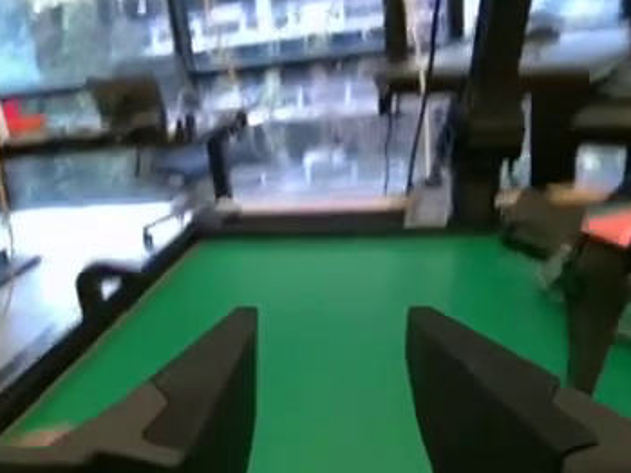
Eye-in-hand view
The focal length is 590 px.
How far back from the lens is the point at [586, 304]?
0.32 meters
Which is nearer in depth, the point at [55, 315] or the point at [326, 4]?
the point at [55, 315]
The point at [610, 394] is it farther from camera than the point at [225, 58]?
no
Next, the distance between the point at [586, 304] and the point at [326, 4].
2.73 meters
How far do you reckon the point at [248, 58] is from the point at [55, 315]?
1.55 meters
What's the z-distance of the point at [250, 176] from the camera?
3.03 meters
